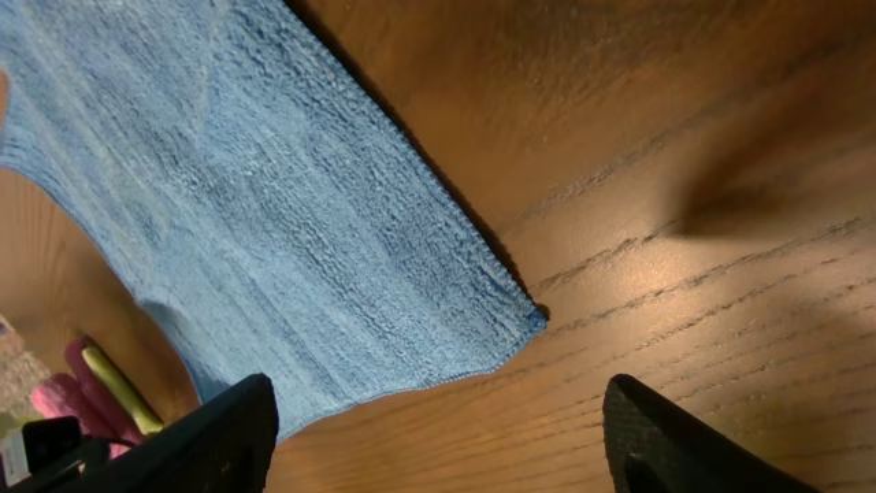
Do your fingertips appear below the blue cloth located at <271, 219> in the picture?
yes
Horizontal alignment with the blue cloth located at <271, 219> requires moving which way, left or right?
left
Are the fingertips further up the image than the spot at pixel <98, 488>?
yes
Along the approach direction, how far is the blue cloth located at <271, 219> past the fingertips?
11.3 cm
